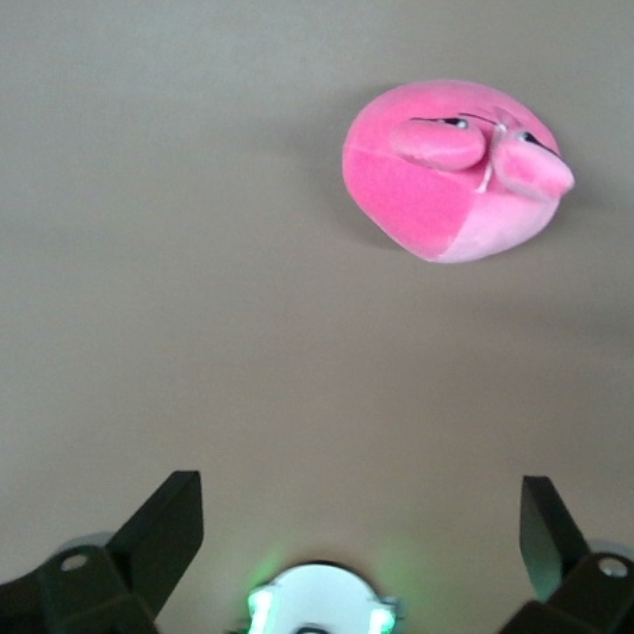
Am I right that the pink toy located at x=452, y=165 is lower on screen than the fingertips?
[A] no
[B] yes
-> [A] no
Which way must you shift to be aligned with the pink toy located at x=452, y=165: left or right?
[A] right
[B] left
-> [A] right
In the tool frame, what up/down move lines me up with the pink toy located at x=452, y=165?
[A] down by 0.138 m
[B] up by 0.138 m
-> [B] up by 0.138 m
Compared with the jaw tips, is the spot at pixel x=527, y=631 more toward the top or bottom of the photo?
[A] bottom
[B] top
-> [A] bottom
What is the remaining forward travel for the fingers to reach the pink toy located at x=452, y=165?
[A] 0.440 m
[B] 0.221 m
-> [B] 0.221 m
